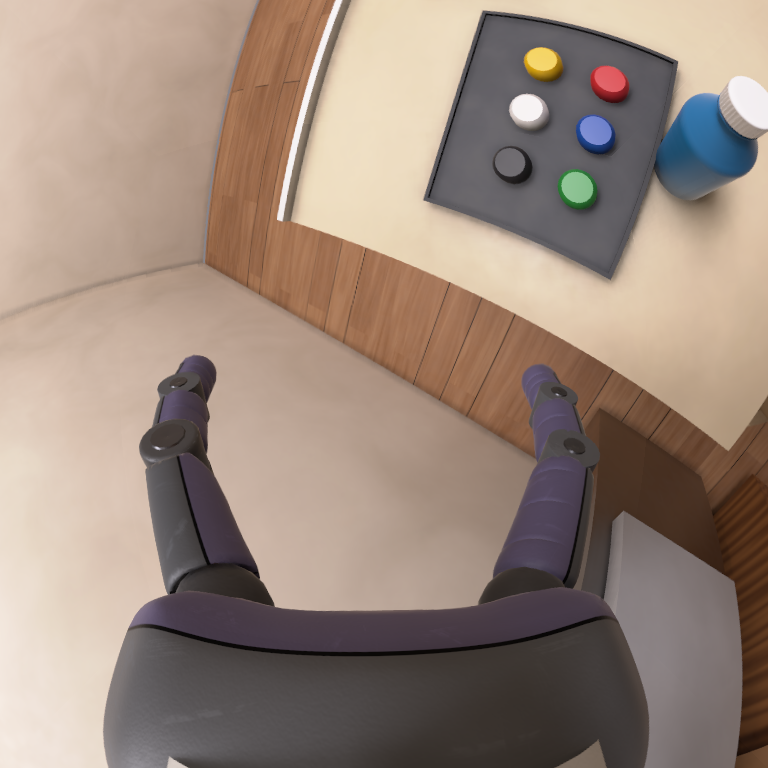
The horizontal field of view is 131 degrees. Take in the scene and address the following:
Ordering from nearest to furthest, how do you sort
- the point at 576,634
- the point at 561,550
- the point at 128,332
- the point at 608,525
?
the point at 576,634
the point at 561,550
the point at 608,525
the point at 128,332

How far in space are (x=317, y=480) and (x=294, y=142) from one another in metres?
0.80

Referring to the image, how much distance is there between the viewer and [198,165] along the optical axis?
61.74 inches

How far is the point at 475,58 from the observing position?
20.3 centimetres

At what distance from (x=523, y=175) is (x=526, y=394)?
20.9 cm

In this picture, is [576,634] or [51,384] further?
[51,384]

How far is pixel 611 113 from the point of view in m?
0.17

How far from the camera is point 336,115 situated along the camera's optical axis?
1.026 feet

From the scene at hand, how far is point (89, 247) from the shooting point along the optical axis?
126.7 cm

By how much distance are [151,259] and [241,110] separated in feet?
3.51

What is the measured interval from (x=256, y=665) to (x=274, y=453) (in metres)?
0.96

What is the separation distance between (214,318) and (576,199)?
1.58 meters

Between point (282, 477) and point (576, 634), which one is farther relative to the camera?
point (282, 477)

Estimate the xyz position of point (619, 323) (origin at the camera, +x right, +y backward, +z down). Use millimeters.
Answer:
(209, -244, -54)

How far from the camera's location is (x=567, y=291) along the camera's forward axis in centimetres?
26.3

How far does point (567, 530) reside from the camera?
6.1cm

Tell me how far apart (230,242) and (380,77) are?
185.0 cm

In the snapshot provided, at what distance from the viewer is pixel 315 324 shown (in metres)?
1.61

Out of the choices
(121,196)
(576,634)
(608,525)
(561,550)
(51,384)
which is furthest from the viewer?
(121,196)

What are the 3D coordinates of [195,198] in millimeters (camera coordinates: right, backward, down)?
(-1211, -1696, -1192)

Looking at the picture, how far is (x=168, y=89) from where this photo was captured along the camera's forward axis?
3.535ft

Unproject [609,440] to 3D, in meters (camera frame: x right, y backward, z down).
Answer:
(0.672, -0.837, 0.168)

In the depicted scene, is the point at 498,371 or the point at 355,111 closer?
the point at 355,111
